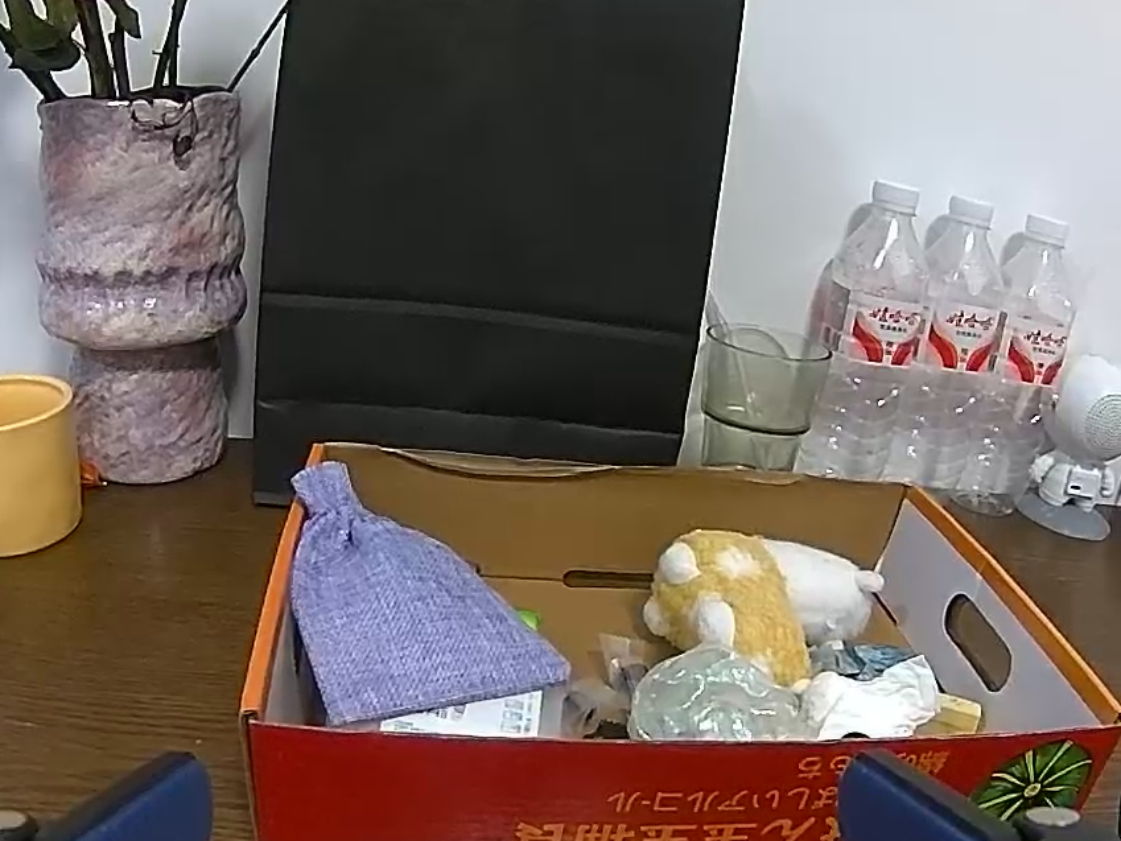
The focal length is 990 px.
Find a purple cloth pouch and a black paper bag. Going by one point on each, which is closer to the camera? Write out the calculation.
Purple cloth pouch: pixel (402, 618), depth: about 36.3 cm
Black paper bag: pixel (494, 229), depth: about 53.4 cm
Comparison: 36.3 < 53.4
Closer to the camera: purple cloth pouch
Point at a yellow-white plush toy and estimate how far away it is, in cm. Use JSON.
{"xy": [745, 605], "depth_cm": 42.2}
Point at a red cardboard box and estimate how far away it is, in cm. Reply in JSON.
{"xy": [666, 816], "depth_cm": 32.0}
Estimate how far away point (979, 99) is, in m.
0.61
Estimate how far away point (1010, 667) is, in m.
0.41
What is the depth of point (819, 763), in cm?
31.5
